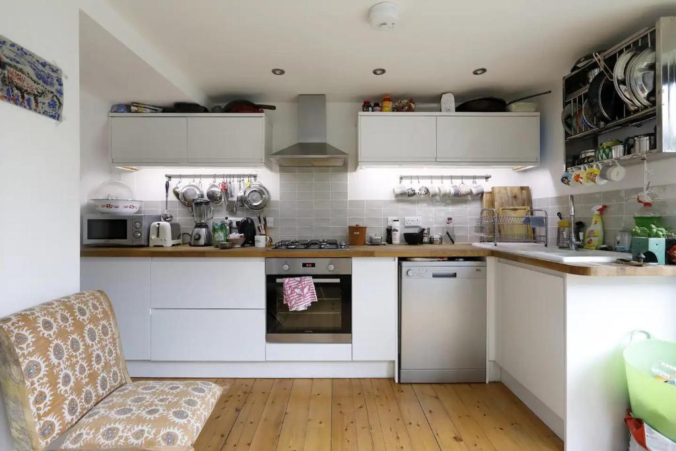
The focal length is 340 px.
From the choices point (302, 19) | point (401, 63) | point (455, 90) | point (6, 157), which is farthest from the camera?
point (455, 90)

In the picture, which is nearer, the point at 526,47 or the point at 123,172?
the point at 526,47

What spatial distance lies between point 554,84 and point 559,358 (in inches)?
82.9

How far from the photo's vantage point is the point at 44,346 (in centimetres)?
113

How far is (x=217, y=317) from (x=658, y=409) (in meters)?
2.44

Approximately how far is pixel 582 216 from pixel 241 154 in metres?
2.58

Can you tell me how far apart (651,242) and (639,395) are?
0.70m

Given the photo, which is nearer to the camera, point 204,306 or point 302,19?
point 302,19

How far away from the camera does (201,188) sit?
3096 millimetres

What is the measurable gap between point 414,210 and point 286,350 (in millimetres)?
1649

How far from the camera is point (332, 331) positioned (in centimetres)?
245

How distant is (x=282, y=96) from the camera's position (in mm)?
2955

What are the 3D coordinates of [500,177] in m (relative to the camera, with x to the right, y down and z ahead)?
(1.49, -0.44, 3.09)

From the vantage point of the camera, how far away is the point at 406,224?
3.10 meters

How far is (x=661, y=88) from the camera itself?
1615 millimetres

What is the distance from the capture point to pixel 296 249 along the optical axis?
8.02ft

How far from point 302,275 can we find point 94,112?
2140 millimetres

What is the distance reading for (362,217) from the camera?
312 cm

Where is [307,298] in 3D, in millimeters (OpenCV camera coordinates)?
(-216, 512, 2377)

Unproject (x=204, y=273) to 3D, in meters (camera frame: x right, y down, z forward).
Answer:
(-0.95, 0.34, 2.41)

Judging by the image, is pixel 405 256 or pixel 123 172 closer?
pixel 405 256

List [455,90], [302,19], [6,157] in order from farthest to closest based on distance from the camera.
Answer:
[455,90]
[302,19]
[6,157]

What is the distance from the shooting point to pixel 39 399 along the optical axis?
1090mm
